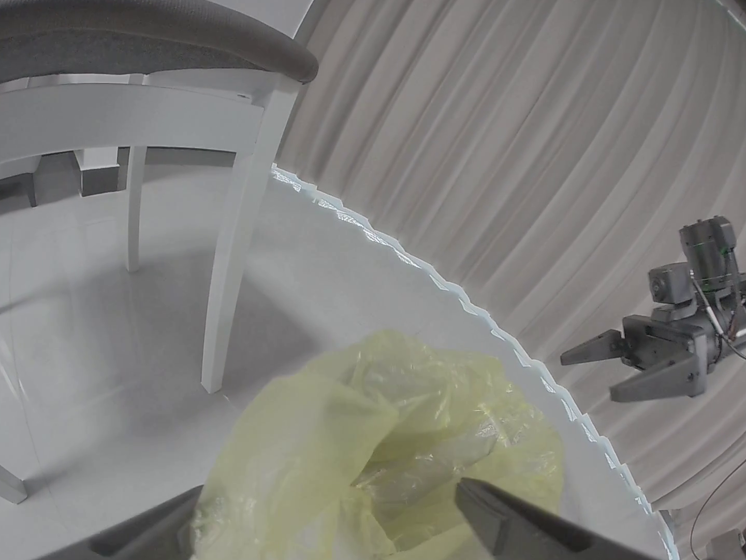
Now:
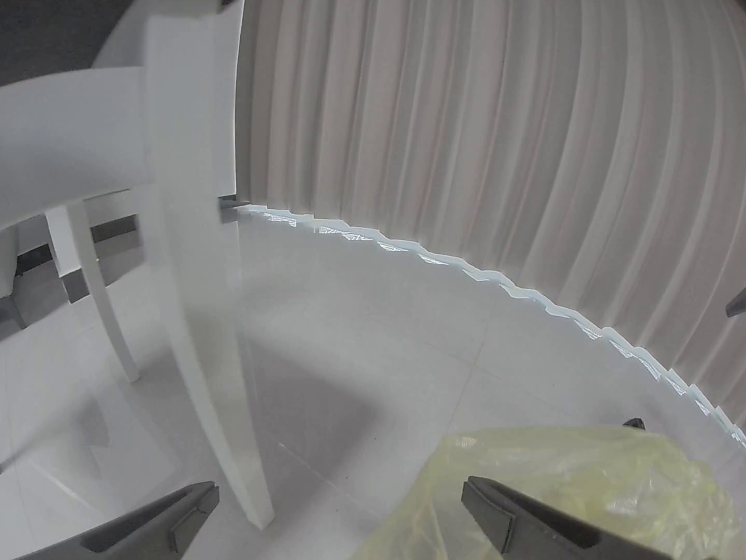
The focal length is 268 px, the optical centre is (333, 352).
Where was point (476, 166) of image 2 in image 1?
[470, 191]
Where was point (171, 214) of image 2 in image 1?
[252, 167]
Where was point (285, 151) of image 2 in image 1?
[312, 122]
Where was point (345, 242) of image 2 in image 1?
[337, 219]
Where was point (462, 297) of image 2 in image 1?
[418, 294]
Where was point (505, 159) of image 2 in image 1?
[495, 194]
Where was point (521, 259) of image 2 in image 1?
[482, 282]
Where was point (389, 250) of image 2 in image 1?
[370, 240]
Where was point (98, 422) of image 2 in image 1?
[96, 295]
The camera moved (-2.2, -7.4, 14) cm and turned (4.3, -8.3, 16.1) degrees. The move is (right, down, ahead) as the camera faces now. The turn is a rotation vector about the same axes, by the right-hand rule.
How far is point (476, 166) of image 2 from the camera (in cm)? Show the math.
Same point in image 1: (470, 191)
Lens distortion: too large to triangulate
Depth by eye ≈ 88.2 cm
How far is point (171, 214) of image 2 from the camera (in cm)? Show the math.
Same point in image 1: (252, 167)
Lens distortion: too large to triangulate
Depth by eye ≈ 7.8 cm
